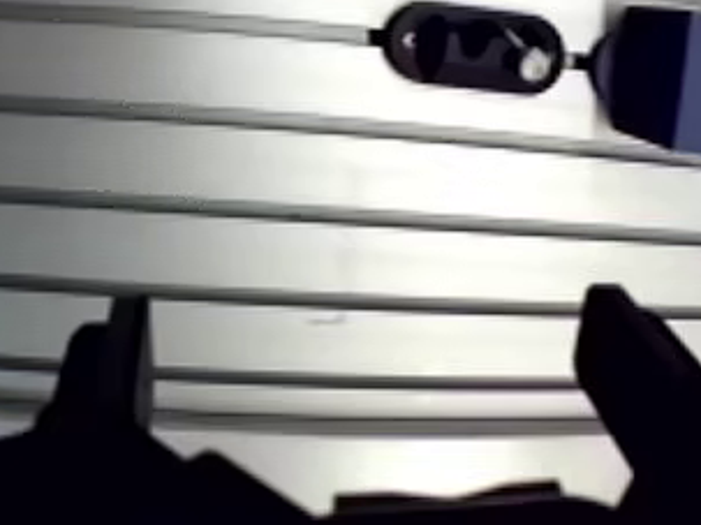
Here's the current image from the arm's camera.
[request] If I'm looking through this camera, how far away is the small black oval holder at (x=473, y=47) (mm)?
[reply] Estimated at 469 millimeters.
[request] I need to know which of the surface at (x=429, y=493) and the blue cube at (x=697, y=79) is farther from the camera.
[reply] The surface at (x=429, y=493) is further away.
[request] How far is the surface at (x=98, y=206) from me, looking through this camera (mm)?
[reply] The surface at (x=98, y=206) sits about 468 millimeters away.
[request] Estimate the true distance between the small black oval holder at (x=473, y=47) and the surface at (x=537, y=35). (in mm)
[reply] Around 40 millimeters.
[request] From where the camera sits, does the surface at (x=683, y=142) lie nearer than the surface at (x=225, y=408)? Answer yes or no.
[reply] yes
[request] what depth is the surface at (x=343, y=142) at
(in mm)
[reply] Roughly 484 millimeters.
